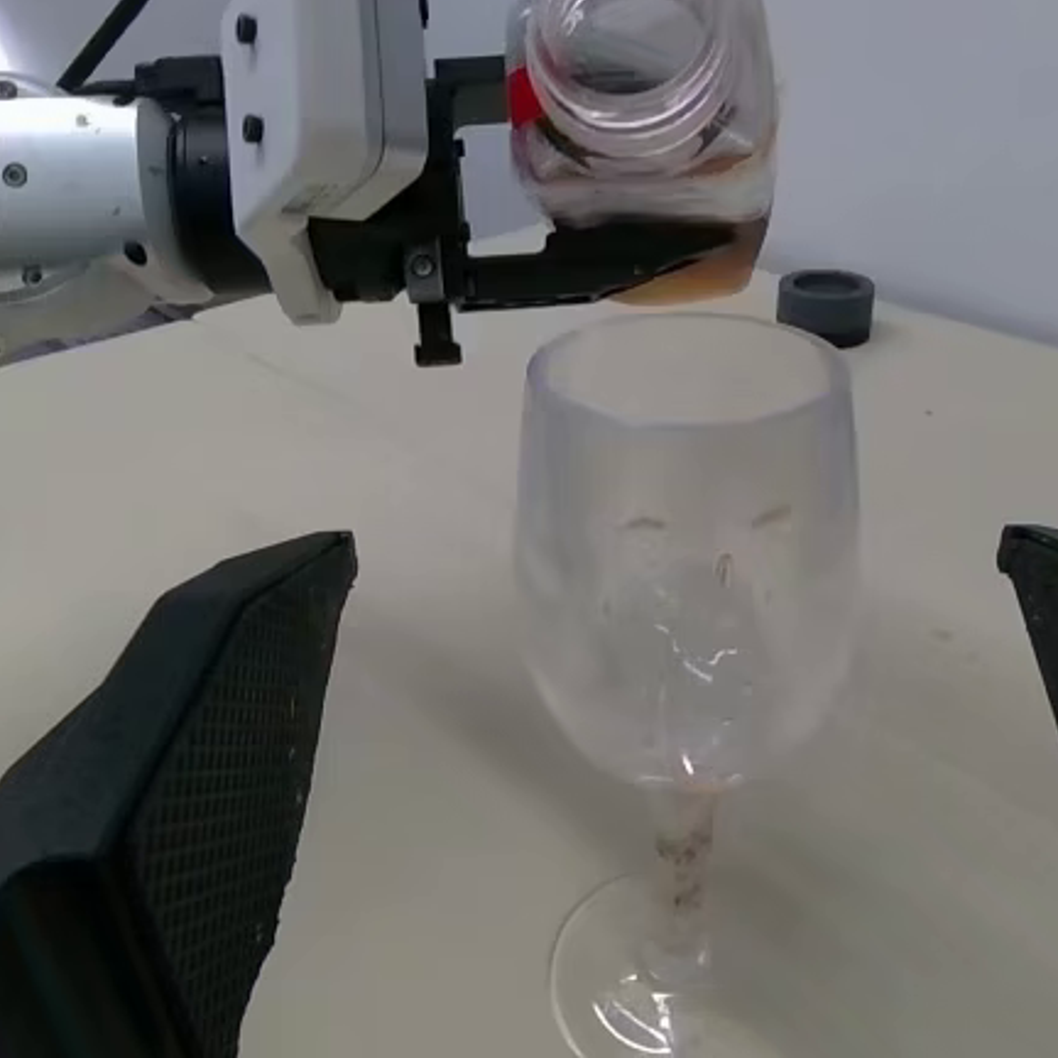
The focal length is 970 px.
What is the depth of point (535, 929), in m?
0.261
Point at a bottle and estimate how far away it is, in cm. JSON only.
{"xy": [640, 67], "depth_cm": 19.1}
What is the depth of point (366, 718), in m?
0.335
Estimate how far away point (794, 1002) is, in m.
0.241
